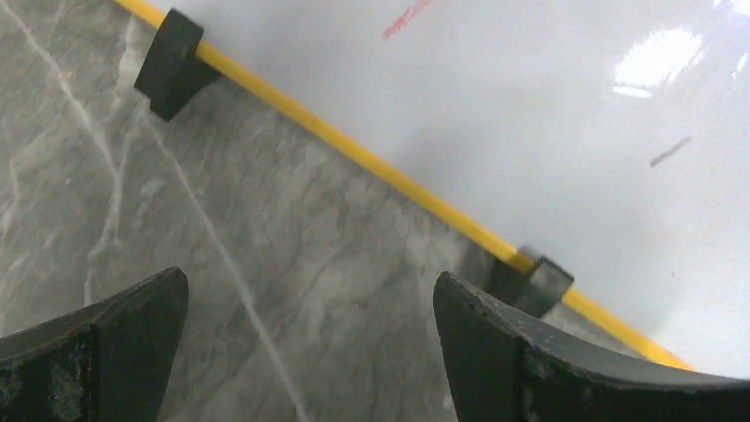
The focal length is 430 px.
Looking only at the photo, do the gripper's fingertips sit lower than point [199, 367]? no
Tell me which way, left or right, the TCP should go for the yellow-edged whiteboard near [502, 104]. right
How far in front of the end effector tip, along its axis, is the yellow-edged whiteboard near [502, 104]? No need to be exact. 4 centimeters
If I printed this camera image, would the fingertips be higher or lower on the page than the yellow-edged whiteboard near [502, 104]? lower
